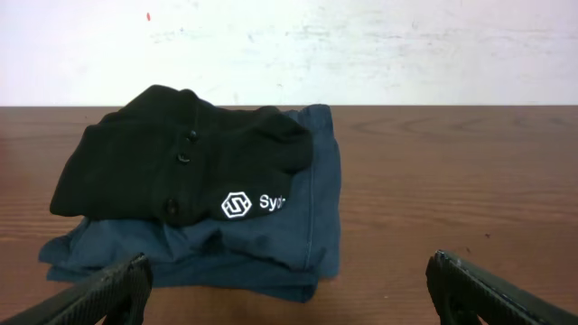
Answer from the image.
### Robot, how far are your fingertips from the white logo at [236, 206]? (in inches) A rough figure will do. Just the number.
6

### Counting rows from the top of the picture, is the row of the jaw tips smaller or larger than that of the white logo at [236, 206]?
larger

